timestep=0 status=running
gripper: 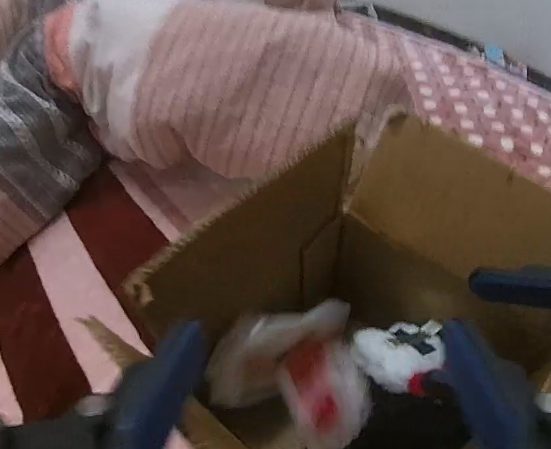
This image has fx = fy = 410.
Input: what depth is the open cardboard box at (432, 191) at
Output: I'd say 20.4 centimeters.
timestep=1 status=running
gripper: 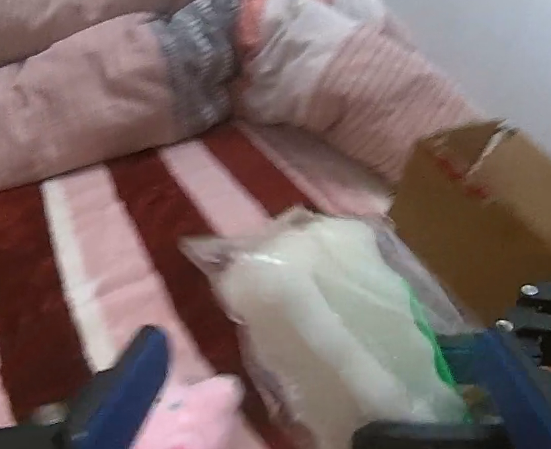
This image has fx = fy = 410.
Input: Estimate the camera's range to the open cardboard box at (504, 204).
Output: 20.5 centimeters from the camera.
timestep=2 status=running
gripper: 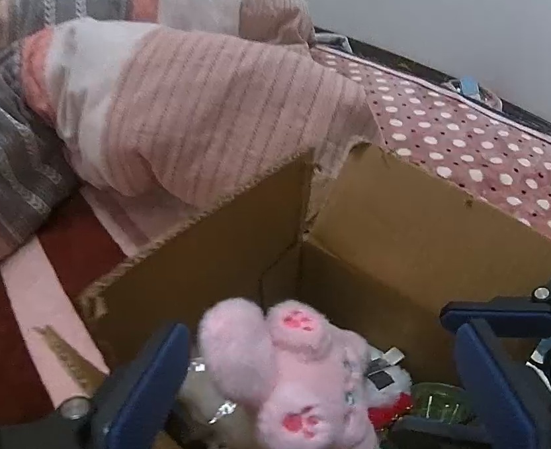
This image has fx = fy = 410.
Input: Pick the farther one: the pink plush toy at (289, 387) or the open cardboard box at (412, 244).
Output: It's the open cardboard box.
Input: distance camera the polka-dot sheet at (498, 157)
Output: The camera is 48.2 centimeters from the polka-dot sheet at (498, 157).
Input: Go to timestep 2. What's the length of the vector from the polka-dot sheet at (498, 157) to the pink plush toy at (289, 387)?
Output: Just about 46.8 centimeters.
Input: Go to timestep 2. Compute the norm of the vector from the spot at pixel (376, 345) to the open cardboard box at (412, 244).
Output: They're about 7.9 centimeters apart.
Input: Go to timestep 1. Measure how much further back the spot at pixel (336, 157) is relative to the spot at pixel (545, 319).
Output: 43.3 centimeters behind.
